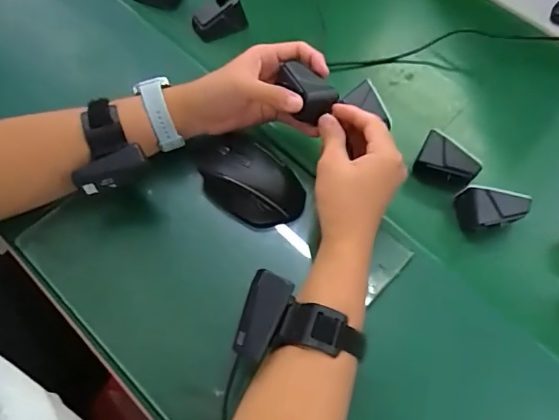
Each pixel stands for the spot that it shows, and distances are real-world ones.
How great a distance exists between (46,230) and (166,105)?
0.187 metres

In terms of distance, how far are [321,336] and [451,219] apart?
22.6cm

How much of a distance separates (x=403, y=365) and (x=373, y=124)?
369 millimetres

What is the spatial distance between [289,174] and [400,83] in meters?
0.226

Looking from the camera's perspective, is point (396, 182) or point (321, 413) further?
point (396, 182)

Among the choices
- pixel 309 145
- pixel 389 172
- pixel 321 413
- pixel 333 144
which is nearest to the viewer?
pixel 321 413

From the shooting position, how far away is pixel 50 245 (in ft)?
1.675

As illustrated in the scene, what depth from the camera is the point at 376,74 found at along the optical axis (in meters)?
0.608

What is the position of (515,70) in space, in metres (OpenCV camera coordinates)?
(0.305, -0.180, 0.614)

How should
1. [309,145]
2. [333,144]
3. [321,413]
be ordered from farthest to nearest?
[309,145] > [333,144] > [321,413]

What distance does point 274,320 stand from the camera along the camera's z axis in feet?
1.265

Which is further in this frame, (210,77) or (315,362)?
(210,77)

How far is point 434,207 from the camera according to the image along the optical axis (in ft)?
1.719

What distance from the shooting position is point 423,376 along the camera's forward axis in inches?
25.10

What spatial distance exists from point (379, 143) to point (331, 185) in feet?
0.194

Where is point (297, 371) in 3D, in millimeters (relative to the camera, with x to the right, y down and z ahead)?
(15, 127, 375)

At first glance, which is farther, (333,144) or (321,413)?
(333,144)

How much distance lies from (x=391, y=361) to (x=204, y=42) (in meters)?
0.501

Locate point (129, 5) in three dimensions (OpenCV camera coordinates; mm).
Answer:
(-210, -287, 668)

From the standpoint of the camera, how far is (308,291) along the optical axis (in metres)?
0.416

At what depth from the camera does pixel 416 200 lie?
1.730ft

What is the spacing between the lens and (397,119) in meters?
0.594

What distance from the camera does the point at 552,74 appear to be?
0.605 metres
